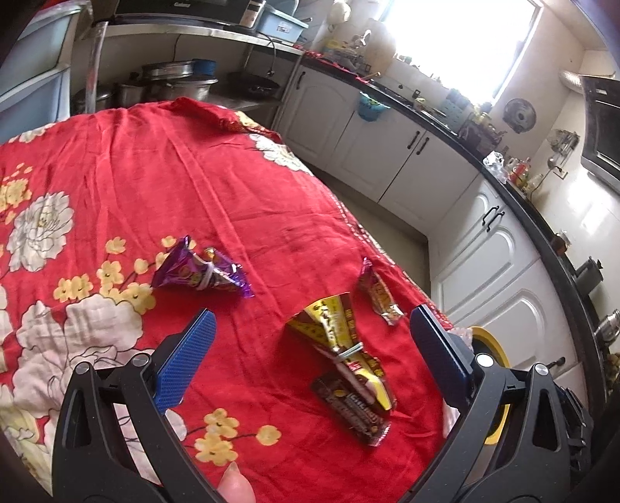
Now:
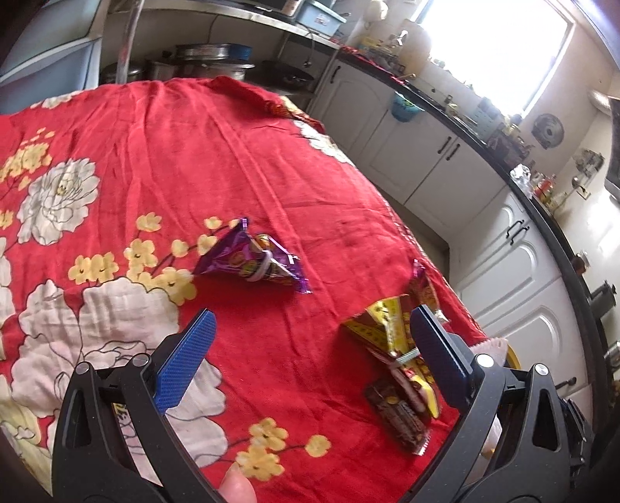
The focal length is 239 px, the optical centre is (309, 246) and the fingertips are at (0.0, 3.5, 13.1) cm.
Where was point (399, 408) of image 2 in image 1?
[347, 400]
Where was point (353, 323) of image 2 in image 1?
[295, 322]
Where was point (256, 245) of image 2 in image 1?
[198, 258]
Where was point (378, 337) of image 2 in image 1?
[322, 334]
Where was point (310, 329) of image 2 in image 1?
[255, 329]
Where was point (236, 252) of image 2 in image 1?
[182, 266]
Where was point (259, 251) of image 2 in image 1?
[201, 263]
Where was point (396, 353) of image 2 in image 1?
[339, 348]
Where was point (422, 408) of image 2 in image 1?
[371, 400]
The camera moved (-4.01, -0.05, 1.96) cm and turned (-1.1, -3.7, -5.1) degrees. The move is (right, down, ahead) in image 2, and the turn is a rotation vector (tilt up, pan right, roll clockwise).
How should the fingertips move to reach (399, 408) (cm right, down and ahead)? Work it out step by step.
Same point in image 1: (347, 400)
Lens distortion: too large to triangulate
Depth: about 14.7 cm
Right of the camera: about 7.1 cm
Down from the camera: about 12.8 cm
Offset = (right, down, depth) - fingertips = (7.1, 12.8, 14.7) - (0.0, 3.5, 13.1) = (7.1, 9.3, 1.6) cm
Would closing now pinch that exact spot? no
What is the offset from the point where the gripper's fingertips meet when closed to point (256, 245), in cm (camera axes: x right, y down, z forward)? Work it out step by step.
Same point in image 1: (198, 258)
Lens distortion: too large to triangulate
Depth: about 15.6 cm
Right of the camera = (x - centre x) * depth / focal length = (256 - 309) * 15.6 / 239 = -3.5 cm
Down from the camera = (y - centre y) * depth / focal length = (245 - 246) * 15.6 / 239 = -0.1 cm
Offset = (right, down, depth) - fingertips = (-3.5, -0.1, 15.6) - (0.0, 3.5, 13.1) = (-3.5, -3.6, 2.5) cm
Would closing now pinch that exact spot? no
